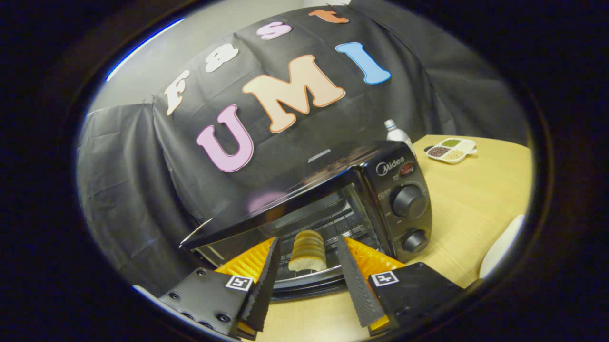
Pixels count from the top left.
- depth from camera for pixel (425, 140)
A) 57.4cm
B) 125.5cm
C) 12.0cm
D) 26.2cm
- A
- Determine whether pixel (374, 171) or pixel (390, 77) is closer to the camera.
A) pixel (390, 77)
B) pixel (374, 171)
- B
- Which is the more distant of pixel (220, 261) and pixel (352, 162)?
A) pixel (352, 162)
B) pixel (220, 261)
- B
